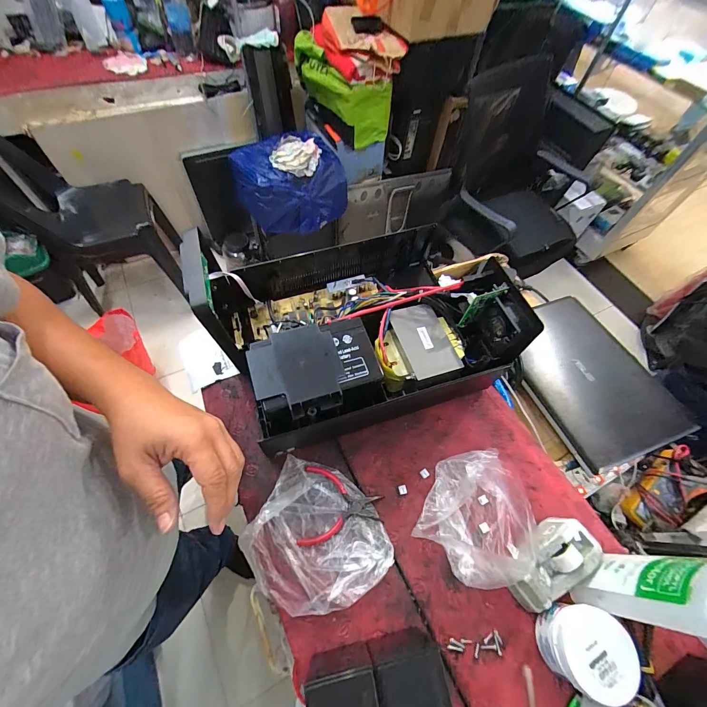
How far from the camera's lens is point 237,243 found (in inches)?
70.36

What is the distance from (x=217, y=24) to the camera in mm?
1592

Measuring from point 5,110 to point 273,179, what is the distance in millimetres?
963

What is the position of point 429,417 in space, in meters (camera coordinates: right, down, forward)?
(0.121, 0.101, 0.523)

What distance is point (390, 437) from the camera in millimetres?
501

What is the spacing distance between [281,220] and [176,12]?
1043 mm

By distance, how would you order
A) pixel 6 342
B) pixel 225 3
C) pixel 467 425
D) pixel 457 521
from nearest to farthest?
pixel 6 342 → pixel 457 521 → pixel 467 425 → pixel 225 3

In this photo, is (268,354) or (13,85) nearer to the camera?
(268,354)

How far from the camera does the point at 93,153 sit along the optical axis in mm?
1409

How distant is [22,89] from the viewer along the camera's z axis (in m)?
1.19

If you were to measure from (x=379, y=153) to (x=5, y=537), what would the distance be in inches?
61.94

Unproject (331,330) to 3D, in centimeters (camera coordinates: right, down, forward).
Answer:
(-2.9, -2.9, 42.7)

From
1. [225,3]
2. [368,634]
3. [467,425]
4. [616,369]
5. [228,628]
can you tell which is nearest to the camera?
[368,634]

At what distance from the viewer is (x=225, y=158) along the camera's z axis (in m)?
1.33

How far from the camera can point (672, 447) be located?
0.69 meters

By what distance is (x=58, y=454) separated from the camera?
255 millimetres

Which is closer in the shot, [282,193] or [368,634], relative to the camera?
[368,634]

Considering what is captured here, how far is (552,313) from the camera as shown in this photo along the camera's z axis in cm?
68.7

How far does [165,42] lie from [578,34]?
1753mm

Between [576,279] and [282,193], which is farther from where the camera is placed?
[576,279]

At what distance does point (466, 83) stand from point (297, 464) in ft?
4.47

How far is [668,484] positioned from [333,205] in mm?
1322

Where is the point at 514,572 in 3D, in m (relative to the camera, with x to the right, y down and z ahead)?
(0.185, 0.252, 0.377)
